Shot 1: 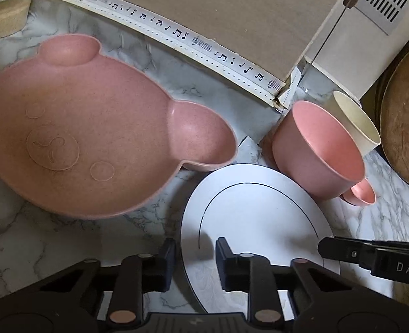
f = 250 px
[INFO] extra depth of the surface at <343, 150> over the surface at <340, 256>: 10 centimeters
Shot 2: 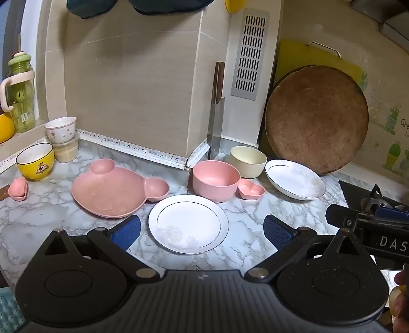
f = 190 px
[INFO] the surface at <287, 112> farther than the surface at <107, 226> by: 19 centimeters
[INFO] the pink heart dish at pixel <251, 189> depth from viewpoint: 49 centimeters
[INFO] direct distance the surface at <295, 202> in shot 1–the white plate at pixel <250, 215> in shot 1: 5 centimeters
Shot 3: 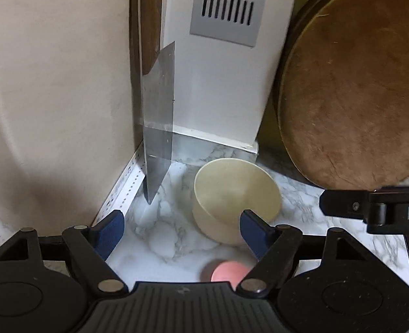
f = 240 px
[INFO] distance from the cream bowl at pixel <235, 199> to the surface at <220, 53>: 20 centimeters
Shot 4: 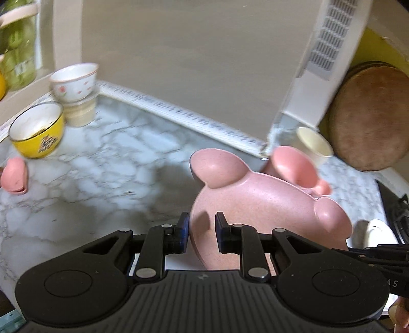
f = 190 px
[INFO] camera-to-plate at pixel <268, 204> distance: 22 centimeters
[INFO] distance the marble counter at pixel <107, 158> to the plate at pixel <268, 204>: 29 centimeters
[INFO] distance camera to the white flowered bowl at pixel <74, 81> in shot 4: 27 centimeters
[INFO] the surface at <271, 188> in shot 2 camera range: 52 centimeters
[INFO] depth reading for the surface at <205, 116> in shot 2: 50 centimeters
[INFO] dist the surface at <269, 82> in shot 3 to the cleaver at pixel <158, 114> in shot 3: 15 centimeters
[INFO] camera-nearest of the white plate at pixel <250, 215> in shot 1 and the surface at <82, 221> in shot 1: the surface at <82, 221> in shot 1
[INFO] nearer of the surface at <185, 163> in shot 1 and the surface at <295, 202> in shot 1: the surface at <185, 163> in shot 1
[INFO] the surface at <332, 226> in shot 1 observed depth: 25 centimeters
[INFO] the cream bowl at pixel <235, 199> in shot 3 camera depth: 35 centimeters
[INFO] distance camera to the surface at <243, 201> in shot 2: 46 centimeters
